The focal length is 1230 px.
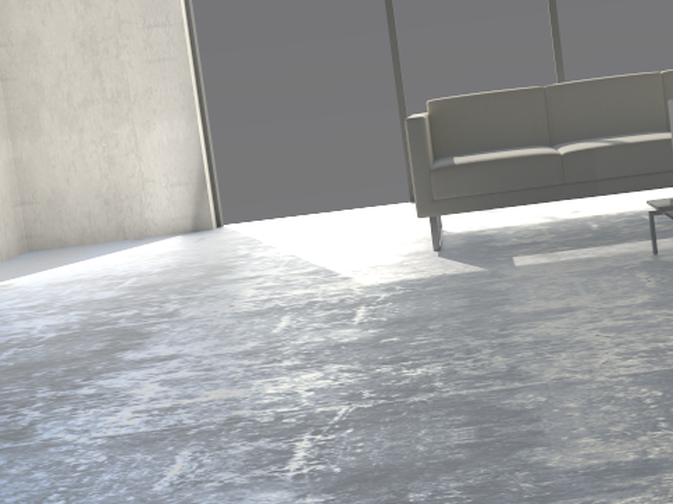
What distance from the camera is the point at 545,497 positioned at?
6.74 ft

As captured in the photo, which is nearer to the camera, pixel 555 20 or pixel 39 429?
pixel 39 429

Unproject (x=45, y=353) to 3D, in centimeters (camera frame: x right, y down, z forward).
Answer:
(-95, 33, 416)

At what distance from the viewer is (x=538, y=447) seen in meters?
2.33

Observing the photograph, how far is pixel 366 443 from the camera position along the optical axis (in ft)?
8.32

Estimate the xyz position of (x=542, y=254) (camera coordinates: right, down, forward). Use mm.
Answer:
(817, 12, 4833)

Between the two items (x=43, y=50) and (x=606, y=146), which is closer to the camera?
(x=606, y=146)

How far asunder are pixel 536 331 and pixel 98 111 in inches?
198

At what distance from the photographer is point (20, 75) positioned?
788 cm

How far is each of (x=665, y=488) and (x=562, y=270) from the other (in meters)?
2.42

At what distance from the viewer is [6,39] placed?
7862 mm

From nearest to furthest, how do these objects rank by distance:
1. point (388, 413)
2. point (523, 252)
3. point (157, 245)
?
point (388, 413) < point (523, 252) < point (157, 245)

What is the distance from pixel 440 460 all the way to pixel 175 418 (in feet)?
2.84

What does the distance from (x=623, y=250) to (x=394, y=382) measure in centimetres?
190

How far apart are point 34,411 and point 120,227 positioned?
4728mm

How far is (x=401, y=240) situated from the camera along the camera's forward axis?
19.5 ft

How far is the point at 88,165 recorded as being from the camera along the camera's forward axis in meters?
7.92

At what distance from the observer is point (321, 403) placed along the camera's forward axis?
9.62 feet

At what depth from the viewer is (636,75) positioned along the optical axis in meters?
5.78

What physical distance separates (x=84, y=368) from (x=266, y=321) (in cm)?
66

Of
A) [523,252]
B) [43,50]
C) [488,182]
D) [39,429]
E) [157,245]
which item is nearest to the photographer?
[39,429]

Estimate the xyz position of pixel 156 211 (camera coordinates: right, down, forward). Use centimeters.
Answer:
(-113, -26, 792)

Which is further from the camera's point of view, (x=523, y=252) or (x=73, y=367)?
(x=523, y=252)
